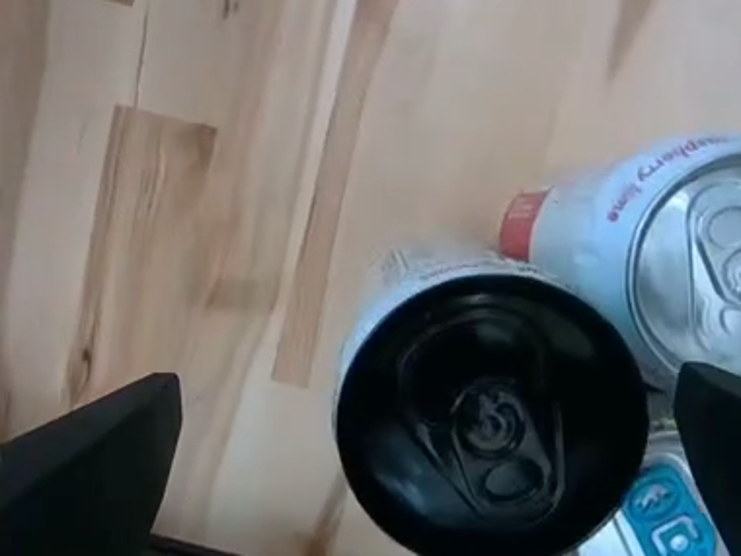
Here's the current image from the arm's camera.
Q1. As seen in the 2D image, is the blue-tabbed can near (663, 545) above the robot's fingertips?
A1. no

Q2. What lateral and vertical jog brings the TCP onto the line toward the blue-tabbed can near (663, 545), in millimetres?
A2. right by 56 mm, down by 42 mm

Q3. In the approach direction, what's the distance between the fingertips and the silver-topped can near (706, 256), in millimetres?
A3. 37 mm

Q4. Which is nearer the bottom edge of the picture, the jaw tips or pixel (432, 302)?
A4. the jaw tips

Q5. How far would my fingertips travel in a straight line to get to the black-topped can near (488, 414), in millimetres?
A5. 13 mm

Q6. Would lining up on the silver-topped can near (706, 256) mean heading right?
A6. yes

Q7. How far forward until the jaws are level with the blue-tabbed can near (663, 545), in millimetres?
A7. 13 mm

